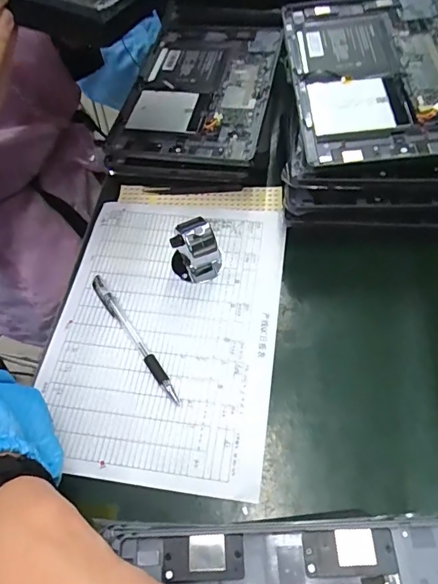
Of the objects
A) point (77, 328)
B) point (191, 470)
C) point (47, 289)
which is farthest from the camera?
point (47, 289)

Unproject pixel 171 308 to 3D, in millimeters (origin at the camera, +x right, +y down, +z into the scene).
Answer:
(-47, 16, 455)

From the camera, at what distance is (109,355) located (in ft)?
1.404

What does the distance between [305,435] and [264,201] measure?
10.37 inches

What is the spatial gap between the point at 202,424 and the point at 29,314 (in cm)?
41.5

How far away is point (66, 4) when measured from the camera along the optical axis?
13.65 inches

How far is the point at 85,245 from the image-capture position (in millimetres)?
515

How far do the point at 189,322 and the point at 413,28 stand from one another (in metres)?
0.387

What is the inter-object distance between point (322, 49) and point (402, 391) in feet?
1.158

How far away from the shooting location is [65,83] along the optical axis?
64.2 centimetres

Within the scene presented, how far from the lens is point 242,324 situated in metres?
0.439

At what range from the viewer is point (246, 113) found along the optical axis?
0.527 meters

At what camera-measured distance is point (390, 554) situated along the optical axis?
0.204 metres

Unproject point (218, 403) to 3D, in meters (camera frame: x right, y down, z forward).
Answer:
(-0.001, 0.096, 0.395)

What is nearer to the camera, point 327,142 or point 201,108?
point 327,142

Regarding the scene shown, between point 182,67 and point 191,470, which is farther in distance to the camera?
point 182,67

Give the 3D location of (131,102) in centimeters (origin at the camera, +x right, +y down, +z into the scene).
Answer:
(-10.7, -23.1, 57.0)

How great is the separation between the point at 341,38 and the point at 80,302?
384 millimetres

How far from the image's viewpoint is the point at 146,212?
1.727 ft

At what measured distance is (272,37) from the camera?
0.600 metres

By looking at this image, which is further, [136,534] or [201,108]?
[201,108]

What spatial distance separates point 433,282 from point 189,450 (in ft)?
0.876

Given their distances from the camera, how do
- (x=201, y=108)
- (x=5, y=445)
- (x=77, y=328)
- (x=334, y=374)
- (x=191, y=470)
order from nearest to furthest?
(x=5, y=445) < (x=191, y=470) < (x=334, y=374) < (x=77, y=328) < (x=201, y=108)
